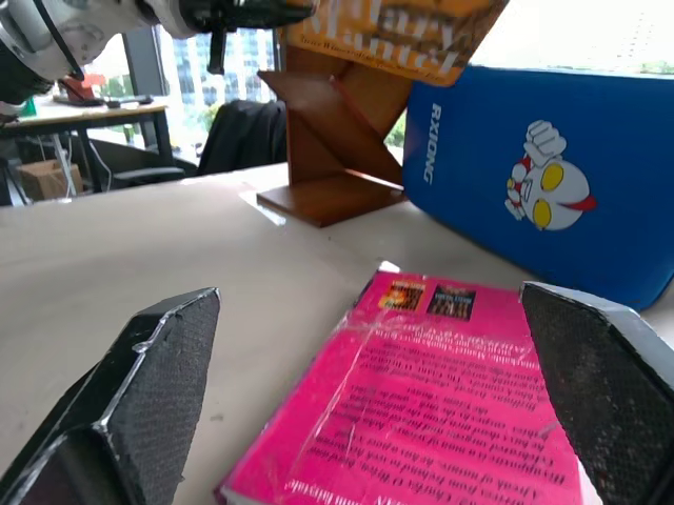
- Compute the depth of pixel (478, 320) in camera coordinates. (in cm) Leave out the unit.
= 25.8
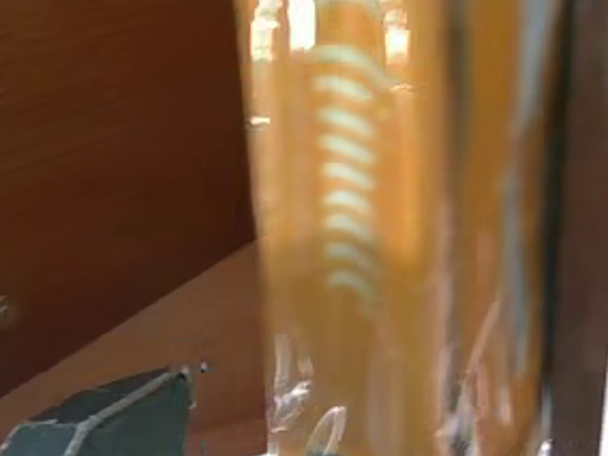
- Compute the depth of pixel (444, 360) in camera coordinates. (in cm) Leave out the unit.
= 9.8
